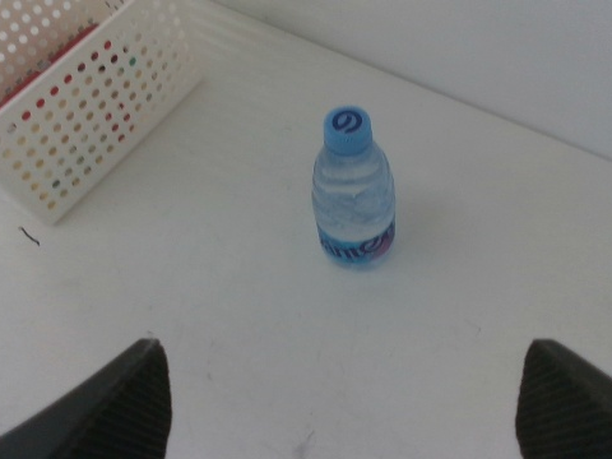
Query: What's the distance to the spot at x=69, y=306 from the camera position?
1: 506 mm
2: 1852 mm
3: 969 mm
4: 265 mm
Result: 1
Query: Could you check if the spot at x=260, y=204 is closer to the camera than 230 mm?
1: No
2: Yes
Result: 1
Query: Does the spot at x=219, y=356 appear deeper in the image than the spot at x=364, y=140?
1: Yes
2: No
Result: 1
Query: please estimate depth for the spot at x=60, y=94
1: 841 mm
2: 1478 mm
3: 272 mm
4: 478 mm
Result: 4
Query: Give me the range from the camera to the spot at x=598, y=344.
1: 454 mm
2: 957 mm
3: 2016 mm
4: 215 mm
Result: 1
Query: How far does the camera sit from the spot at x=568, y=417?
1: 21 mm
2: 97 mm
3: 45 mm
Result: 2
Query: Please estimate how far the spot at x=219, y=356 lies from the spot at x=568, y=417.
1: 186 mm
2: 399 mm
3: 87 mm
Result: 2
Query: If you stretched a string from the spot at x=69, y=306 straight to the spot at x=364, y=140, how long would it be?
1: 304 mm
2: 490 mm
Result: 1
